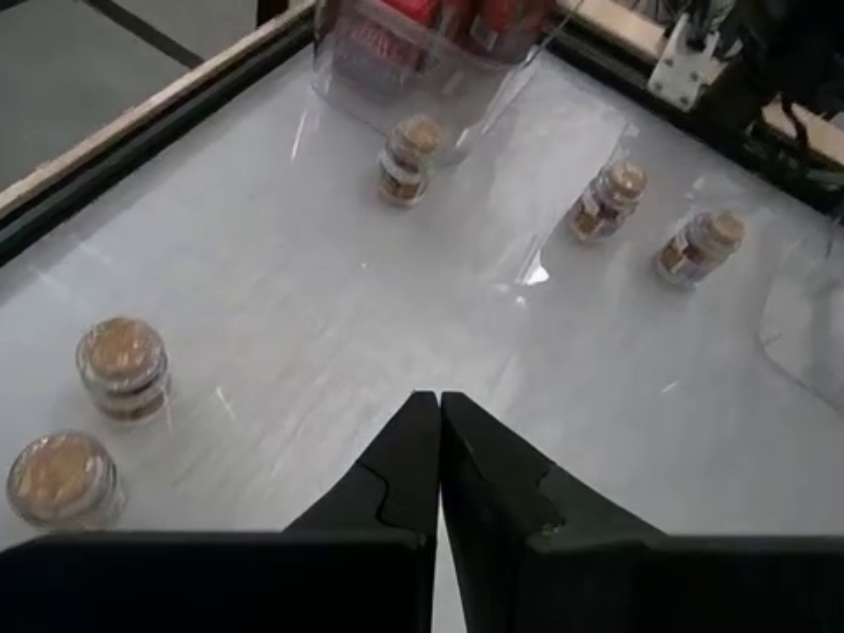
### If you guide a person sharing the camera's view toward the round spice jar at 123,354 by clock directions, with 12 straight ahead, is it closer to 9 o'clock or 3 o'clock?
9 o'clock.

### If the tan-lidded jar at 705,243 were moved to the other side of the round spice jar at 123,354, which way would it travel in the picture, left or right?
Left.

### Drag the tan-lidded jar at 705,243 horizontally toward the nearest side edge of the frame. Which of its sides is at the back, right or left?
Left.

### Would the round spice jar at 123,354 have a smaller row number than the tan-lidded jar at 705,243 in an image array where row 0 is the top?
No.

